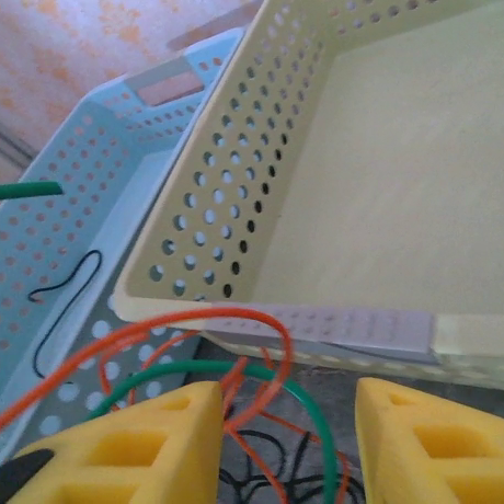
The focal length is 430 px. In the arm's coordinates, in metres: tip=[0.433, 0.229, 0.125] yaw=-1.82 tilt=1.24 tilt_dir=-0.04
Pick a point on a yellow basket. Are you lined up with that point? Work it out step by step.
Yellow basket: at (409, 145)
Spot straight below the gripper: (426, 489)
Error right in the image ~ 0.031 m, after correcting for the viewing angle (in raw pixels, the point is left of the landing spot)
Error up in the image ~ 0.180 m
Image right, in the arm's axes = (cos(yaw), sin(yaw)) = (cos(-1.82), sin(-1.82)) = (-0.247, -0.969)
Image up, in the arm's axes = (-sin(yaw), cos(yaw)) = (0.969, -0.247)
Move = error right * image right + error up * image up = 0.031 * (-0.247, -0.969) + 0.180 * (0.969, -0.247) = (0.167, -0.074) m
Goal = tip + move = (0.433, 0.229) + (0.167, -0.074) = (0.600, 0.155) m
Distance to move = sqrt(0.167**2 + (-0.074)**2) = 0.183 m
Lined up (within 0.02 m)? 0.183 >= 0.02, so no
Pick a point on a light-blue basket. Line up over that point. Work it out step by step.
Light-blue basket: at (112, 153)
Spot straight below the gripper: (426, 489)
Error right in the image ~ -0.234 m
Error up in the image ~ 0.308 m
Image right, in the arm's axes = (cos(yaw), sin(yaw)) = (cos(-1.82), sin(-1.82)) = (-0.247, -0.969)
Image up, in the arm's axes = (-sin(yaw), cos(yaw)) = (0.969, -0.247)
Move = error right * image right + error up * image up = -0.234 * (-0.247, -0.969) + 0.308 * (0.969, -0.247) = (0.356, 0.151) m
Goal = tip + move = (0.433, 0.229) + (0.356, 0.151) = (0.789, 0.380) m
Distance to move = sqrt(0.356**2 + 0.151**2) = 0.387 m
Lined up already (within 0.02 m)? 0.387 >= 0.02, so no
